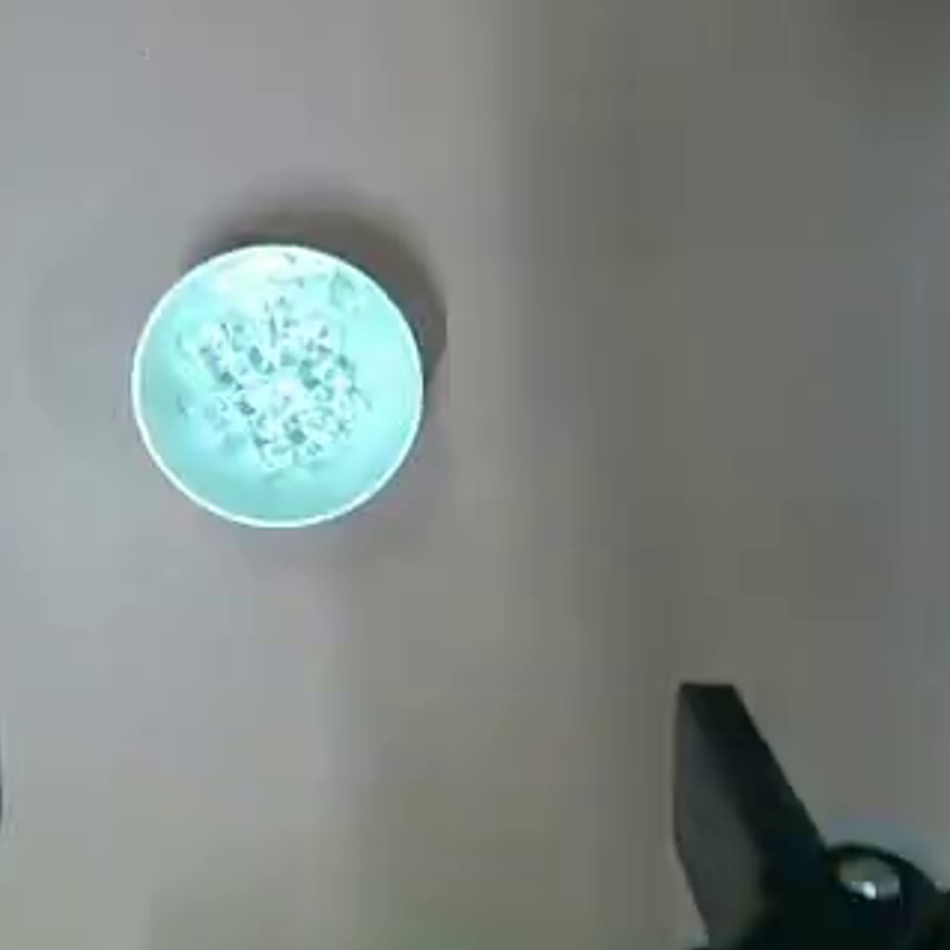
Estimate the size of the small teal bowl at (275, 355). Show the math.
True size ≈ 13.7 cm
Edge pixels: (132, 385), (424, 385)
Size in pixels = 424 - 132 = 292 px
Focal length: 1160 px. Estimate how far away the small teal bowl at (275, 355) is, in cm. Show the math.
Distance from the camera = focal length · true size / size in pixels = 1160 · 13.7 / 292 = 54.4 cm
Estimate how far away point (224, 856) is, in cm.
63.5
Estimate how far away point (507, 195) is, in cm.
57.5
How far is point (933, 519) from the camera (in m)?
0.610
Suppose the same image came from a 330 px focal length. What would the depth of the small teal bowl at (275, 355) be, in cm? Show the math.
Distance from the camera = focal length · true size / size in pixels = 330 · 13.7 / 292 = 15.5 cm
